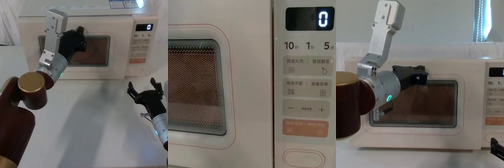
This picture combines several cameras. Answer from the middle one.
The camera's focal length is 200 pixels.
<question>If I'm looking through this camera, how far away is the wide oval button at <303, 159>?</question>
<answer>278 millimetres.</answer>
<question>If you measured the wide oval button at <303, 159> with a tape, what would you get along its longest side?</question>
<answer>57 millimetres end to end.</answer>
